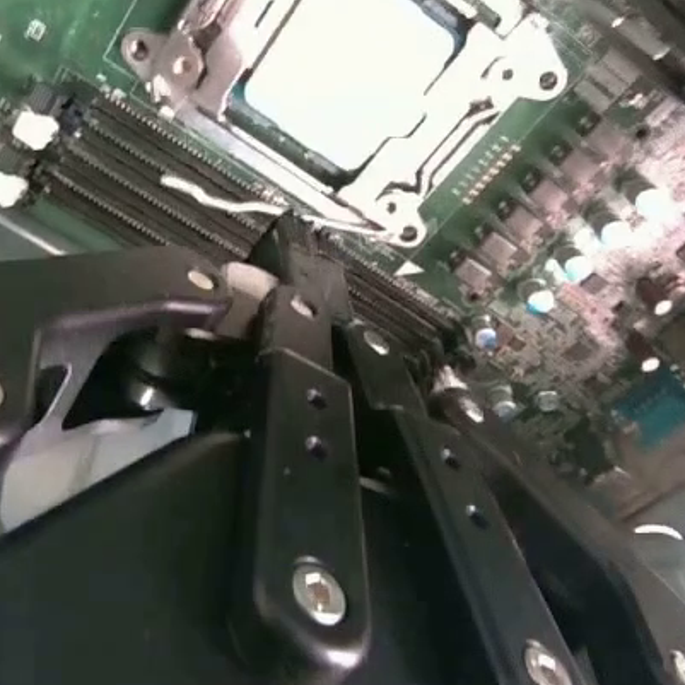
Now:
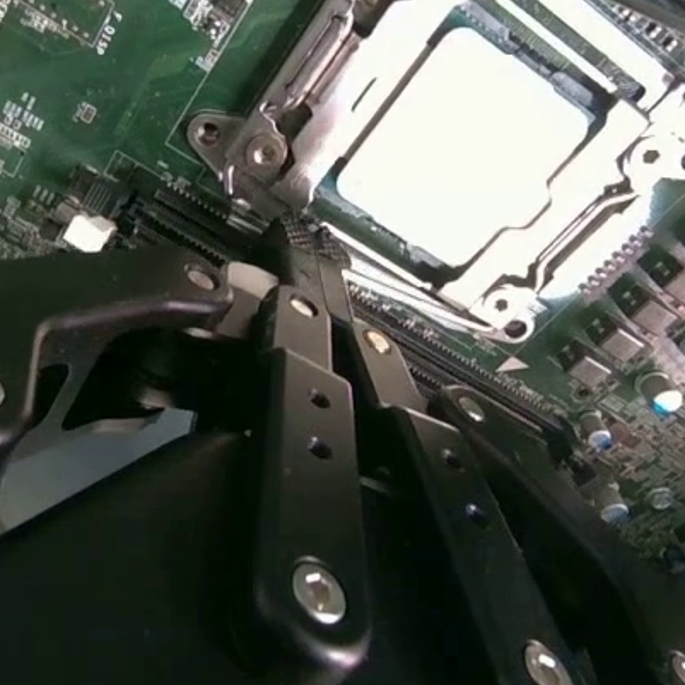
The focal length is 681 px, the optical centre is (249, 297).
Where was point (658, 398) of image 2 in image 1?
[531, 299]
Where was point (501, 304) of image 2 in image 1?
[391, 207]
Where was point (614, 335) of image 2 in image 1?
[490, 238]
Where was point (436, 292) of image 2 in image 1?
[335, 196]
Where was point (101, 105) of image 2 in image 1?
[49, 23]
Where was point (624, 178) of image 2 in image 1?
[488, 95]
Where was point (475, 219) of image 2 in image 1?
[363, 127]
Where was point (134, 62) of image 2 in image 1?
out of view
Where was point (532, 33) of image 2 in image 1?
out of view
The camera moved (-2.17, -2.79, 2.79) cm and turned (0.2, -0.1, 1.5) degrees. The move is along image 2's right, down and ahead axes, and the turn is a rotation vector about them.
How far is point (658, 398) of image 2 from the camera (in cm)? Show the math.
Match in image 1: (531, 299)
Lens distortion: small
With the camera's turn undone = (531, 299) rotated by (-0.2, 0.1, -1.5) degrees = (532, 294)
Parallax in x = 532 - 658 = -126 px
Pixels from centre = 532 - 249 = 283 px
Depth = (focal length · move right - pixels from centre · move ahead) / parallax = (681 · (-2.17) - 283 · 2.79) / (-126) = (-1477.77 - 789.57) / (-126) = -2267.34 / (-126) = 18.0 cm
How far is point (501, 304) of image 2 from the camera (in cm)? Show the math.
Match in image 1: (391, 207)
Lens distortion: small
With the camera's turn undone = (391, 207) rotated by (-0.2, 0.1, -1.5) degrees = (390, 206)
Parallax in x = 390 - 501 = -111 px
Pixels from centre = 390 - 249 = 141 px
Depth = (focal length · move right - pixels from centre · move ahead) / parallax = (681 · (-2.17) - 141 · 2.79) / (-111) = (-1477.77 - 393.39) / (-111) = -1871.16 / (-111) = 16.9 cm
